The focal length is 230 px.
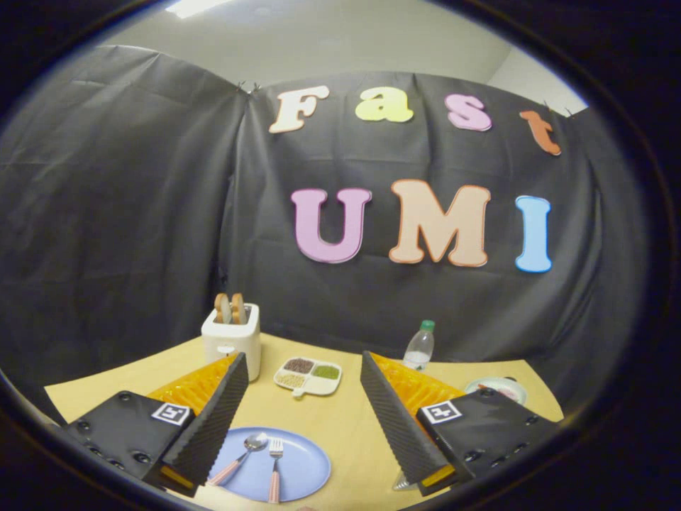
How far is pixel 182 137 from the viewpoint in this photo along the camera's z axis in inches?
25.47

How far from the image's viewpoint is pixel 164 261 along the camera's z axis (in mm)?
672

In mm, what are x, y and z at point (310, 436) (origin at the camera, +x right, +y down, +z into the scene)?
(-40, 376, 293)

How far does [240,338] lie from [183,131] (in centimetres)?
91.0

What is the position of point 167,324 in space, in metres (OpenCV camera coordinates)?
(-0.656, 0.303, 0.673)

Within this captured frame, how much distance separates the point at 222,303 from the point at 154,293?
1.345 ft

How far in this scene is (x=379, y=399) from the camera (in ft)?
0.324

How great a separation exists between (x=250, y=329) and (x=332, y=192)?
0.588 meters

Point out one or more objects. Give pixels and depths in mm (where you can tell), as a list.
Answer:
- water bottle (420, 347)
- round dish (501, 389)
- spoon (241, 458)
- light blue plate (299, 465)
- white toaster (233, 339): 423 mm

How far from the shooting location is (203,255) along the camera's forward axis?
0.827 m

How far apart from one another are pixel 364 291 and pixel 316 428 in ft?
1.709

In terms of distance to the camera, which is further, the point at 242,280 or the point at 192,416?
the point at 242,280

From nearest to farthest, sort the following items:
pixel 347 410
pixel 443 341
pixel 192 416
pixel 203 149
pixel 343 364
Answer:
pixel 192 416 → pixel 347 410 → pixel 343 364 → pixel 443 341 → pixel 203 149

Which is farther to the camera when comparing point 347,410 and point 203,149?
point 203,149

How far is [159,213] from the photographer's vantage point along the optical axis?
2.079ft

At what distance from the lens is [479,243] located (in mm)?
664

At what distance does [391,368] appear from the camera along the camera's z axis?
0.116 m

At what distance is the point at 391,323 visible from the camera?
74.3cm
